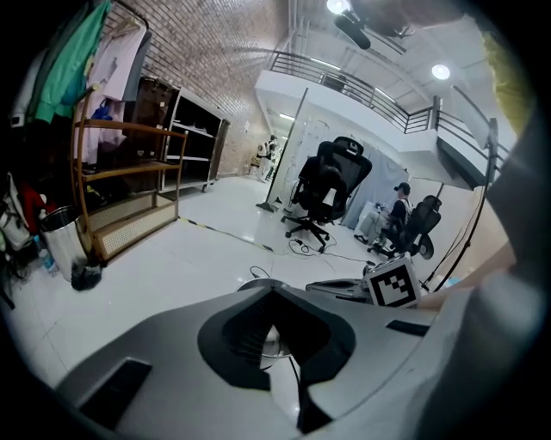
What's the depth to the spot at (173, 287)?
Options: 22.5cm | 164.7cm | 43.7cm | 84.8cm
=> 43.7cm
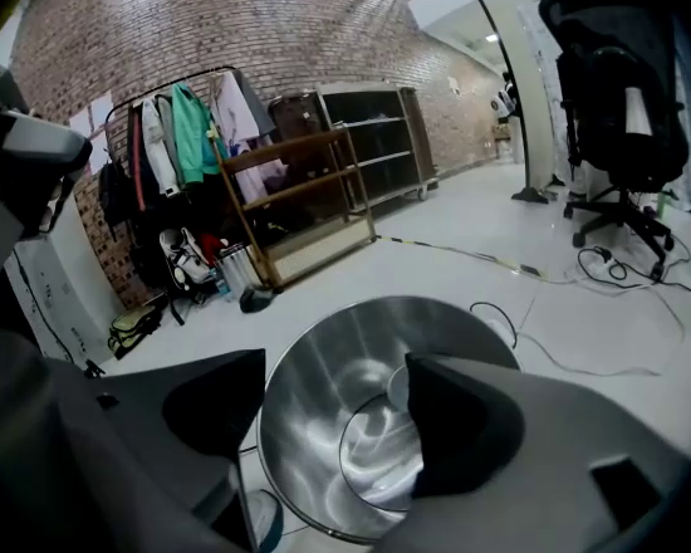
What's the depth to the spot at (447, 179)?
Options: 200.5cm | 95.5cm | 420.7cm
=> 200.5cm
